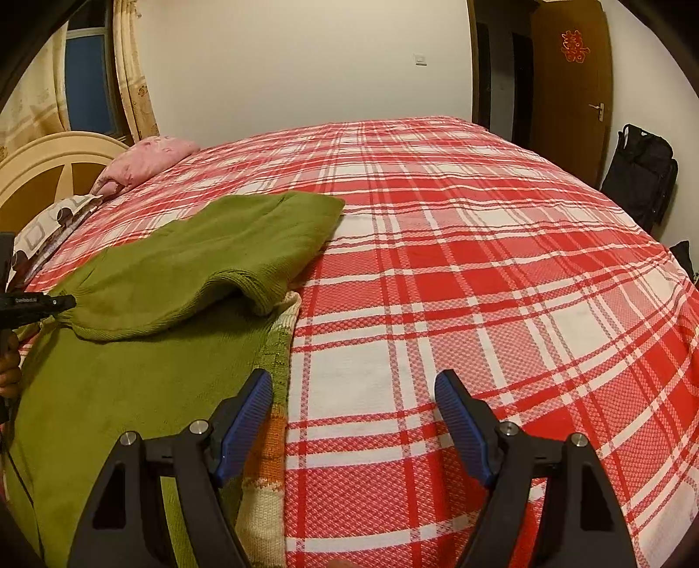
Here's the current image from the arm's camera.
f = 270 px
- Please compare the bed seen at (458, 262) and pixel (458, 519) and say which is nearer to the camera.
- Pixel (458, 519).
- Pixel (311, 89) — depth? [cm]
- 147.7 cm.
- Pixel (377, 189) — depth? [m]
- 0.318 m.
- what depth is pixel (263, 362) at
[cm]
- 13.8 cm.
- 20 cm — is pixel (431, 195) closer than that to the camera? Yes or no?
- No.
